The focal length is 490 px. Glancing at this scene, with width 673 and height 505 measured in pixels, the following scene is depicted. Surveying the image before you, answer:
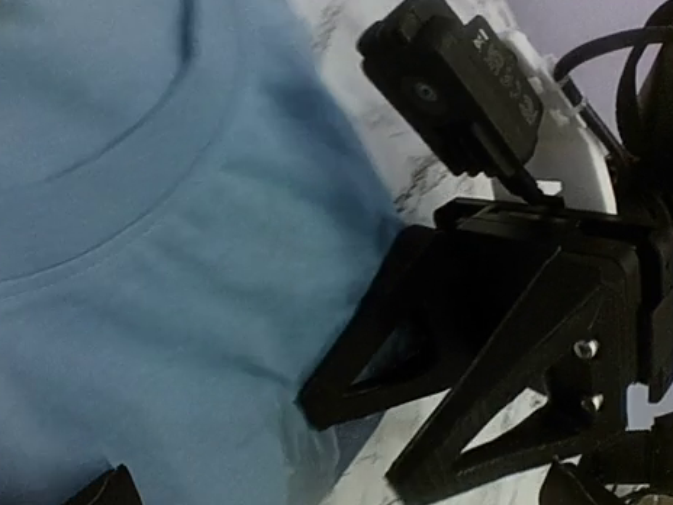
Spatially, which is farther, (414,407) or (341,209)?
(414,407)

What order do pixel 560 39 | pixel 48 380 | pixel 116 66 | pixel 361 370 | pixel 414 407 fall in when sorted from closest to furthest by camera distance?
pixel 48 380, pixel 116 66, pixel 361 370, pixel 414 407, pixel 560 39

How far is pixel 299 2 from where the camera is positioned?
0.222 meters

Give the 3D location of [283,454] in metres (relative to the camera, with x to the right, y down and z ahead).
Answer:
(-0.016, 0.061, 0.138)

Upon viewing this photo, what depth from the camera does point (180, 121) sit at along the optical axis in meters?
0.132

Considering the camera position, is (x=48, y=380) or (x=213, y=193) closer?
(x=48, y=380)

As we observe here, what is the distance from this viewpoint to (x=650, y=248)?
11.3 cm

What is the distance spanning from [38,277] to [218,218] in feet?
0.173

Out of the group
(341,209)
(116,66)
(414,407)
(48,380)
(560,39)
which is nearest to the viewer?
(48,380)

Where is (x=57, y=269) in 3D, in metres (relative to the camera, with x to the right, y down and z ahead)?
(-0.066, 0.004, 0.104)

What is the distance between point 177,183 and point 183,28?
0.052 m

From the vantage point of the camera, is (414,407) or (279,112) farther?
(414,407)

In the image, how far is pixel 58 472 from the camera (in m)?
0.093

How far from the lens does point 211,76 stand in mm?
140

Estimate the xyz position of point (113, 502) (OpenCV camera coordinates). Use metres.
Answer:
(-0.045, 0.051, 0.084)

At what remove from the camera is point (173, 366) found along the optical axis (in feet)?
0.393

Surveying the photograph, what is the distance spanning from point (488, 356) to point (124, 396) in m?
0.088

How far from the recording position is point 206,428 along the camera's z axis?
0.122m

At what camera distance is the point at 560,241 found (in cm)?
12.7

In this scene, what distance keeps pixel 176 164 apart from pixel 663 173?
0.171m

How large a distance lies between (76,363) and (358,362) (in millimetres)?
82

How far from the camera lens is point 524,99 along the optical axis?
13.5 cm

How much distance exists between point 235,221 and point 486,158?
0.078 m
